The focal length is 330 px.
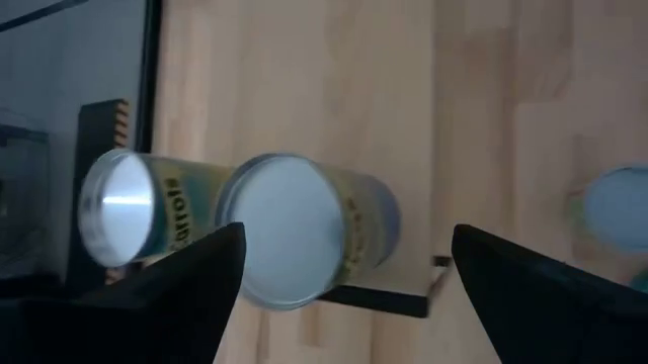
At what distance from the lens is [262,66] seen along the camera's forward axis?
0.27 meters

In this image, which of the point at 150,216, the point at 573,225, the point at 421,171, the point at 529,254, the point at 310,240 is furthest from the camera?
the point at 573,225

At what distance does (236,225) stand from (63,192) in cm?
70.3

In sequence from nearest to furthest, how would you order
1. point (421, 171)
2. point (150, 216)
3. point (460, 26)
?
point (150, 216), point (421, 171), point (460, 26)

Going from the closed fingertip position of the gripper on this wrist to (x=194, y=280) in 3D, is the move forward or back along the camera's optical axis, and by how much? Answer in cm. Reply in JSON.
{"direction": "back", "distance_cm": 3.8}

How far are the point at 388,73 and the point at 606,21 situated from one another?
23.5 centimetres

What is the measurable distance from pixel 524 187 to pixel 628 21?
16.8 centimetres

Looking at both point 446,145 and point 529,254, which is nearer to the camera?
point 529,254

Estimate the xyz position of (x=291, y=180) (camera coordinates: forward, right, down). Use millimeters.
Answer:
(143, -15, -2)

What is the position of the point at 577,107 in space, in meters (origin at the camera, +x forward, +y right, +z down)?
(0.300, 0.233, -0.072)

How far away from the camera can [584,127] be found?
0.975ft

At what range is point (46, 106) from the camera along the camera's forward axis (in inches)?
26.26

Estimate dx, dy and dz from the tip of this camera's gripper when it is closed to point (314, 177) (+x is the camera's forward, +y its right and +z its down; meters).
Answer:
(0.028, -0.015, -0.022)

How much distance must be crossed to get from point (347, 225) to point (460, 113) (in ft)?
0.87

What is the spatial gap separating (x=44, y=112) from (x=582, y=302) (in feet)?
2.93

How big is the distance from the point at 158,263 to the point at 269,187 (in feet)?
0.25

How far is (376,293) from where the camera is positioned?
0.19 meters

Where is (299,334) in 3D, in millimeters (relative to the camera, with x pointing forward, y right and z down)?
(404, -33, 185)

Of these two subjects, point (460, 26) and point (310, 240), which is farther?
point (460, 26)

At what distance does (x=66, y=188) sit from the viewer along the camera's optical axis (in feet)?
2.03

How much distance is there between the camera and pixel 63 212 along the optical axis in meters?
0.62

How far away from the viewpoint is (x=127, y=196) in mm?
190

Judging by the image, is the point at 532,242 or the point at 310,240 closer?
the point at 310,240

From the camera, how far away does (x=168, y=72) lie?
1.756ft

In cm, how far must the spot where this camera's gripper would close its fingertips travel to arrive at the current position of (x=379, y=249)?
6.1

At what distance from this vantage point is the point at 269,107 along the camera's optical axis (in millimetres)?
265

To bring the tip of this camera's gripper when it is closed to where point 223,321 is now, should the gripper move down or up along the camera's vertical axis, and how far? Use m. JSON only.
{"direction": "down", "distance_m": 0.018}
